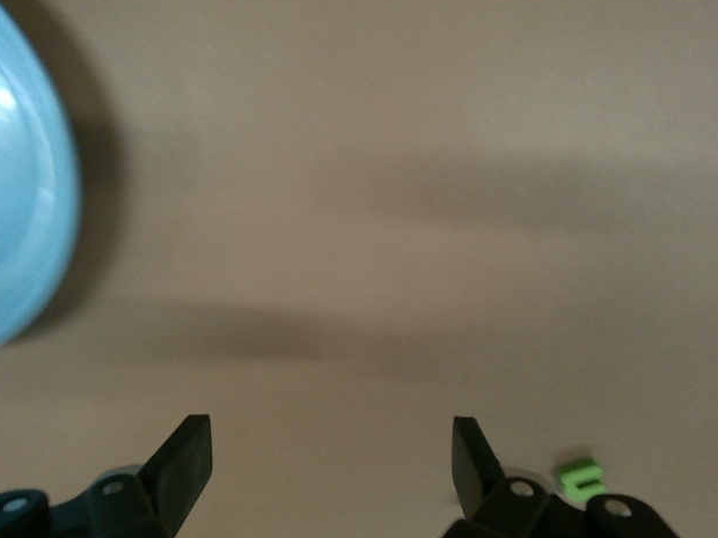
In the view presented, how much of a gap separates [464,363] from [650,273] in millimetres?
110

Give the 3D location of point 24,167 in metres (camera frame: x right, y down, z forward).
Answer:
(-0.153, -0.047, 0.205)

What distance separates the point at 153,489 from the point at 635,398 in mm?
262

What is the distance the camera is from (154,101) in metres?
0.207

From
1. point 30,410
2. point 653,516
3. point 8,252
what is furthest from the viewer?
point 30,410

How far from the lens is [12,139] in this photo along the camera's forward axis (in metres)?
0.201

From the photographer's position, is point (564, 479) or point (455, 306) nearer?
point (455, 306)

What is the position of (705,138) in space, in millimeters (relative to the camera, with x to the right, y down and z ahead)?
(171, -65, 220)

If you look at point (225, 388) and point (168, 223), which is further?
point (225, 388)

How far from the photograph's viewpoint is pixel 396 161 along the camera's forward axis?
0.219 meters

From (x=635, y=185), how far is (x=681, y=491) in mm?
203

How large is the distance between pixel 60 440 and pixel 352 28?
27.3 cm

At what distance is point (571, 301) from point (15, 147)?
0.929 ft

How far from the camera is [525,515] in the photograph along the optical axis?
0.097 metres

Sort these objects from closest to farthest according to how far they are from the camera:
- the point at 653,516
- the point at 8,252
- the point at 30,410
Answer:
the point at 653,516 < the point at 8,252 < the point at 30,410

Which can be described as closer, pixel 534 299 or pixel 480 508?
pixel 480 508

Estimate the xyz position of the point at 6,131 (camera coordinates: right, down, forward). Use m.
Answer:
(-0.158, -0.062, 0.200)

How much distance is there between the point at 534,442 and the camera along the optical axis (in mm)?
267

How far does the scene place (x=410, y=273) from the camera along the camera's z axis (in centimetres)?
23.5

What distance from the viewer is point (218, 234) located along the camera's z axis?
0.225 metres

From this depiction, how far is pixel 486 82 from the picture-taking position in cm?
21.0

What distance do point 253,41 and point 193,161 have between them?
0.201ft

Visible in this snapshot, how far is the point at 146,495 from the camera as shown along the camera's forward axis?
0.343 feet
